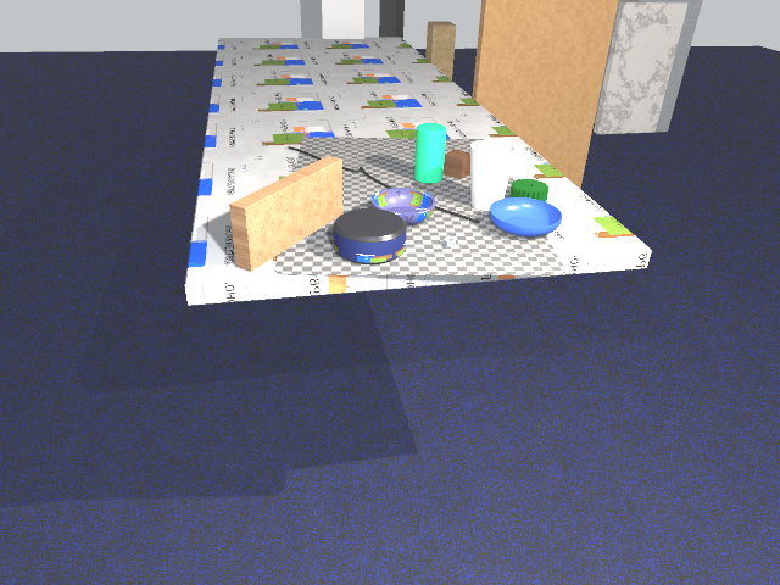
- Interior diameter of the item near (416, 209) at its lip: 8cm
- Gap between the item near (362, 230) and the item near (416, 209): 1cm
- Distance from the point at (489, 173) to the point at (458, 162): 13cm
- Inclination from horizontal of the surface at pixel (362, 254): 90°
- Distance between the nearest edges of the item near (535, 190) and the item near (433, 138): 11cm
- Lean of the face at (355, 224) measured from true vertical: 90°
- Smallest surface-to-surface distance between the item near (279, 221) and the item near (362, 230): 4cm
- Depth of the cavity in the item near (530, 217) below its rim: 2cm
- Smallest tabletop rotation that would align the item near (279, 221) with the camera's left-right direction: 60°
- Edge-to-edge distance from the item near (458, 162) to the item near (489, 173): 7cm
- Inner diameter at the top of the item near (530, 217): 9cm
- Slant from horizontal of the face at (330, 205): 90°
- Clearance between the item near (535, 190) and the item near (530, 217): 2cm
